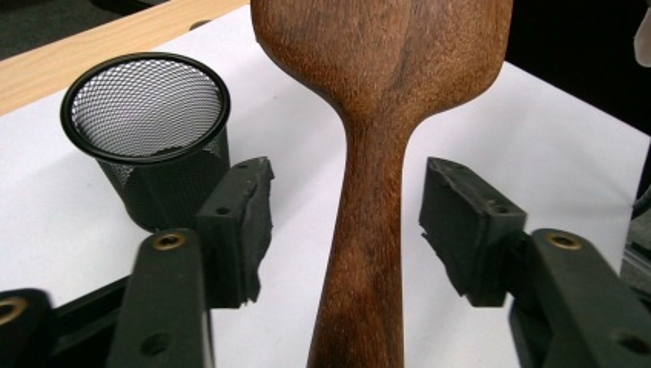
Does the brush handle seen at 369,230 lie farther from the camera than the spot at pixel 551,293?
Yes.
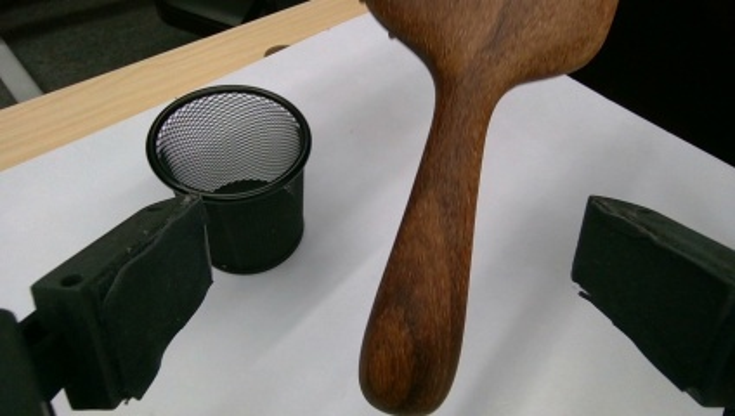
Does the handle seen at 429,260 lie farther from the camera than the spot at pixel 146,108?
No.
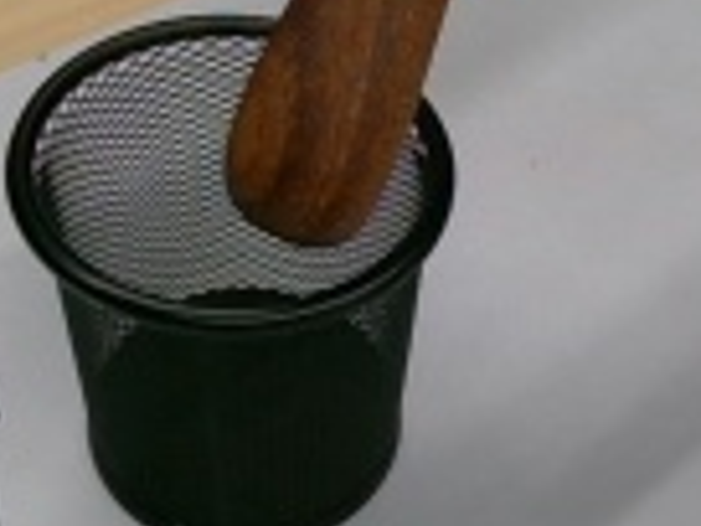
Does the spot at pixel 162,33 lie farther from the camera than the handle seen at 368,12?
Yes.
